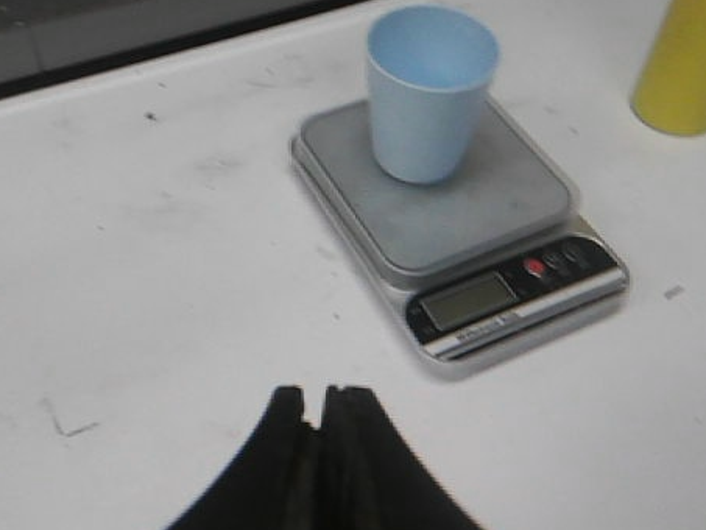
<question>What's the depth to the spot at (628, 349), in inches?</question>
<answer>About 18.1 in from the camera.</answer>
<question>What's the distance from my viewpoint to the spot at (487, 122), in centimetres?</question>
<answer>The depth is 52.2 cm.</answer>
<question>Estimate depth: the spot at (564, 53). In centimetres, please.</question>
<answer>Approximately 63.8 cm.</answer>
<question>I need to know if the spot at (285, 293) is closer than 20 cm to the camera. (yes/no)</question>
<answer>No.</answer>
